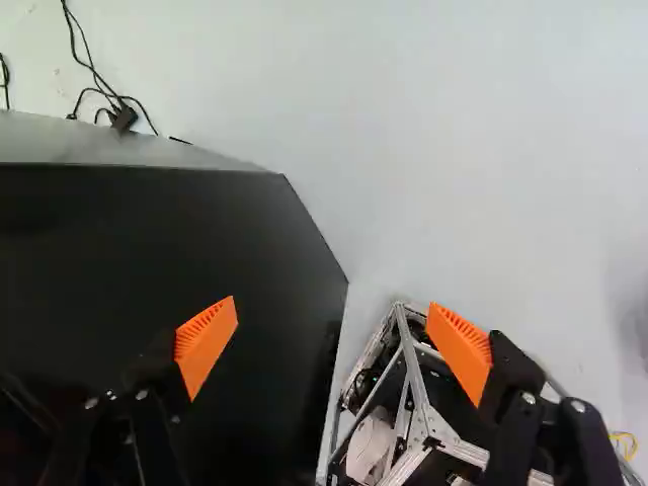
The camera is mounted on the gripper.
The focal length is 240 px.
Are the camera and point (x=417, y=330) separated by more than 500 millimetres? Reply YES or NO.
YES
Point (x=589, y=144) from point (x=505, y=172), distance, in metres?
~0.236 metres
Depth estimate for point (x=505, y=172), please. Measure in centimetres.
Roughly 73.5 centimetres.
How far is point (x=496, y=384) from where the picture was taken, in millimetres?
Depth: 110 millimetres.
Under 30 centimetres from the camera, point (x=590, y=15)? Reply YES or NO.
NO
